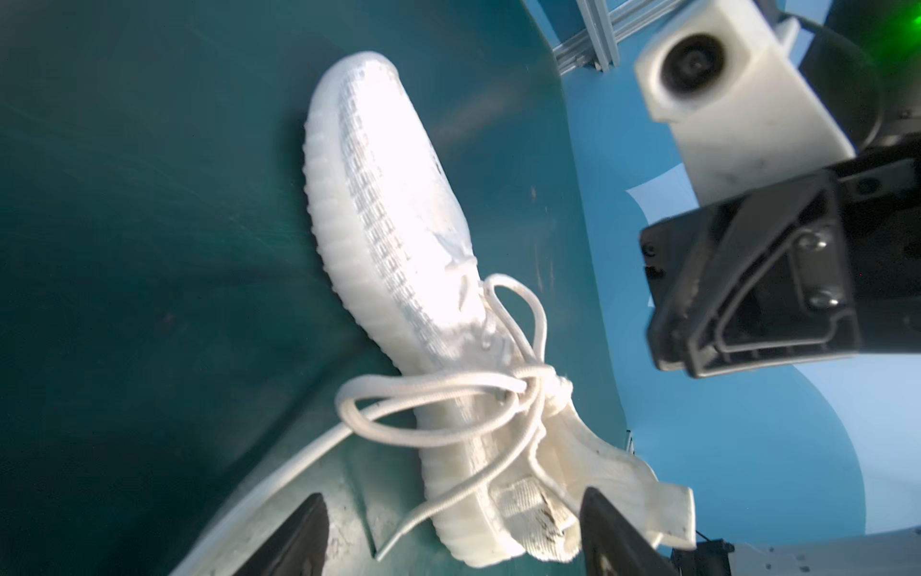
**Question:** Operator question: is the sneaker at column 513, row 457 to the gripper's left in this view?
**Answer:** No.

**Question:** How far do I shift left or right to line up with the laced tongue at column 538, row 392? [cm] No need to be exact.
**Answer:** 4 to the right

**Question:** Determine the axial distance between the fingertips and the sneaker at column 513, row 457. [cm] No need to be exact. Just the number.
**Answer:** 3

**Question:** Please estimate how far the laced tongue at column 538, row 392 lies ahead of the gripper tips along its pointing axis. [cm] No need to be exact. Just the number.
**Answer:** 5

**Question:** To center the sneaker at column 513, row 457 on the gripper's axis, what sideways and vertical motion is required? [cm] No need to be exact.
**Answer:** 3 to the right, then 2 down

